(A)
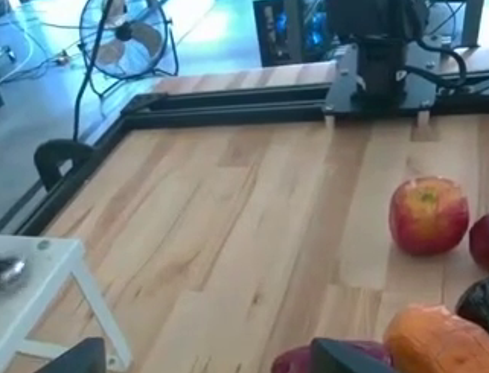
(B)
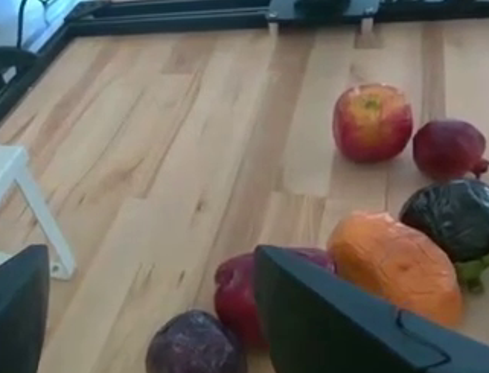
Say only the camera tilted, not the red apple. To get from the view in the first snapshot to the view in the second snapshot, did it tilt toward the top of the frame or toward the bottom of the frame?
toward the bottom of the frame
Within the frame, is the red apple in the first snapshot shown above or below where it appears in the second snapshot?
below
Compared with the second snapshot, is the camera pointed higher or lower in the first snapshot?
higher
